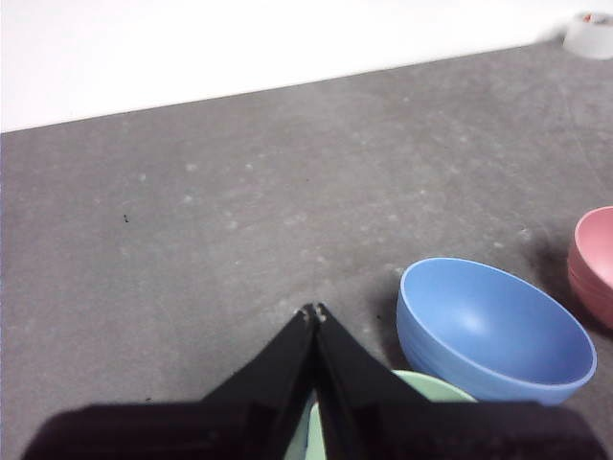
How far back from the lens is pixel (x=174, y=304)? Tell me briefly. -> About 440 millimetres.
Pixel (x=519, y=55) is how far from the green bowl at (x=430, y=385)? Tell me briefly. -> Looks like 854 millimetres.
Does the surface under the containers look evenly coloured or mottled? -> It looks mottled, with uneven marks and specks.
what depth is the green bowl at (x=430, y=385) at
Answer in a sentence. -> It's roughly 296 millimetres from the lens.
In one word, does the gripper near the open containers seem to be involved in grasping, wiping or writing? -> Grasping
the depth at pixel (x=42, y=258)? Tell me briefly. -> 485 millimetres or so.
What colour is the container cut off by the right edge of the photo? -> It is pink.
